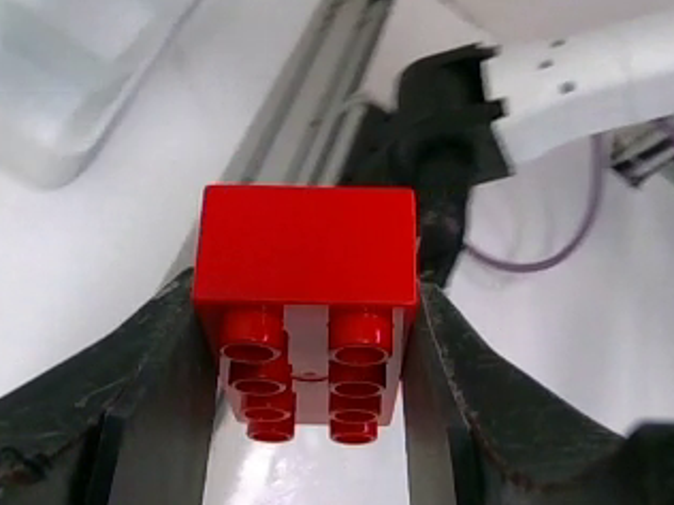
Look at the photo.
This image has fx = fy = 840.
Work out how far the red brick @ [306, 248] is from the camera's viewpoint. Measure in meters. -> 0.121
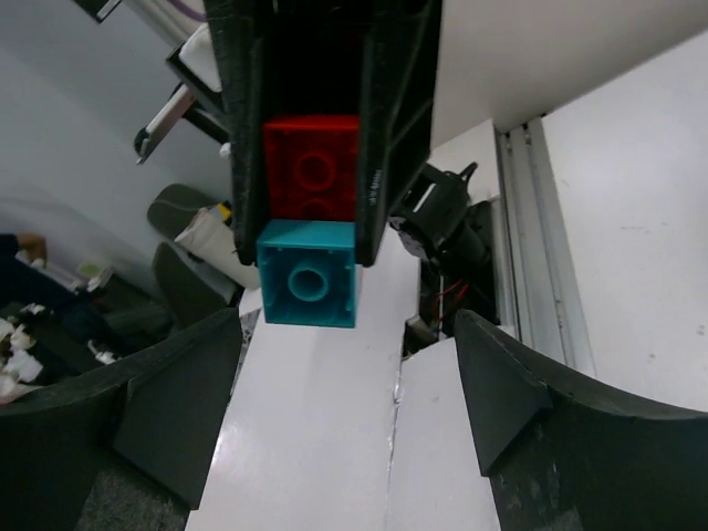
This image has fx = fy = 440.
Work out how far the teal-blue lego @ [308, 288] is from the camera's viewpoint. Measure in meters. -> 0.142
